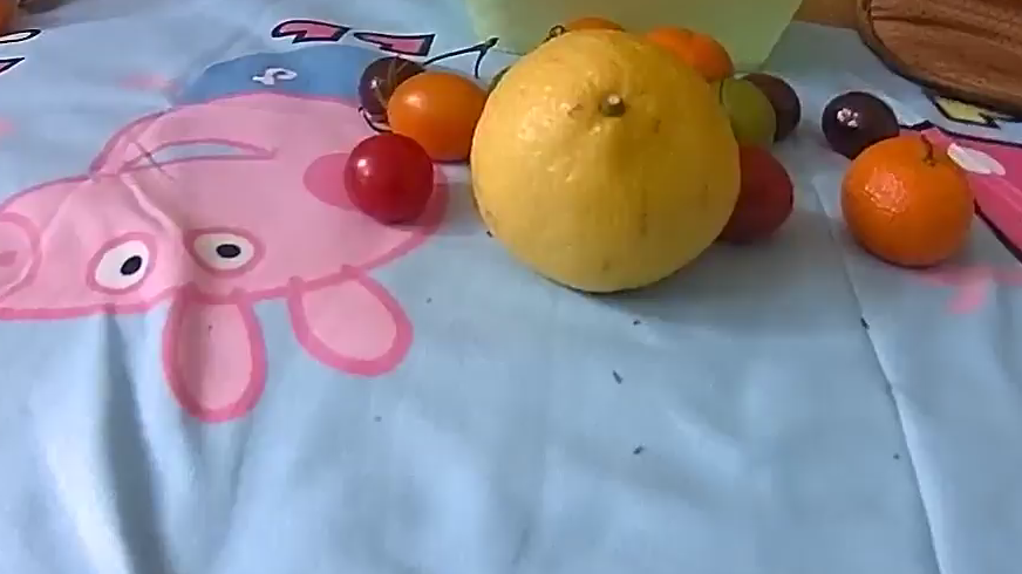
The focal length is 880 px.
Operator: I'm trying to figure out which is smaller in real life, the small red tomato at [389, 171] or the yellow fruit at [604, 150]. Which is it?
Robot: The small red tomato.
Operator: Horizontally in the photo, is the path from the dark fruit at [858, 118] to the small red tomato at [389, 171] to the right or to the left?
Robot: Left.
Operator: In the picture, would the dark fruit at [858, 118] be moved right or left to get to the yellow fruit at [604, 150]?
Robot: Left.
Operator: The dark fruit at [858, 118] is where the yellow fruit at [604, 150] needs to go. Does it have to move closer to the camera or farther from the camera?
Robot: Farther.
